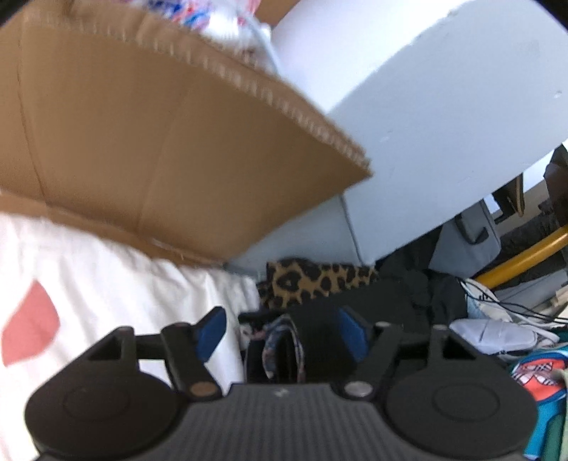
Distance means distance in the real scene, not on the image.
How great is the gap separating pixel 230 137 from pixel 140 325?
5.99 inches

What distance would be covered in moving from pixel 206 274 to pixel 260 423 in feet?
0.67

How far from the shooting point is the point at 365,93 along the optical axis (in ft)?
0.50

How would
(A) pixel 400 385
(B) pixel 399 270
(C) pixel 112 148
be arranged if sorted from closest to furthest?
1. (A) pixel 400 385
2. (C) pixel 112 148
3. (B) pixel 399 270

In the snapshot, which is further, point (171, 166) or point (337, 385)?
point (171, 166)

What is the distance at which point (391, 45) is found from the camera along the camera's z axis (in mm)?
119

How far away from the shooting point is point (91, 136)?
0.384ft

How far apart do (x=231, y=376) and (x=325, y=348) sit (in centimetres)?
8.3

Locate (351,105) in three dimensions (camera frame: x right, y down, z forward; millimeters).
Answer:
(49, -101, 161)

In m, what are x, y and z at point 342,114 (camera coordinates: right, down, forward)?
(0.043, -0.096, 0.167)

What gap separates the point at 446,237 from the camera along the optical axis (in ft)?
1.75

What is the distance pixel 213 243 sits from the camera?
241 mm

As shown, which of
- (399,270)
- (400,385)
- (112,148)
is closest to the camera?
(400,385)

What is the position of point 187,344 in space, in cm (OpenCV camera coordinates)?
(-3.3, 3.3, 8.0)

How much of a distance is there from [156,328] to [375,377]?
172 millimetres

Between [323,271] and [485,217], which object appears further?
[485,217]

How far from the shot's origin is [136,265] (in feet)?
0.62

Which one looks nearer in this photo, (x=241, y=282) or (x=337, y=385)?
(x=337, y=385)

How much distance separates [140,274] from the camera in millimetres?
187

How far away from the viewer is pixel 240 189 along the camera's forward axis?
17.5 centimetres

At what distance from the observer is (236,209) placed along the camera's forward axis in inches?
7.72

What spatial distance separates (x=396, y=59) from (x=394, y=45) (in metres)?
0.01

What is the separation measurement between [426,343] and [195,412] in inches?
3.07
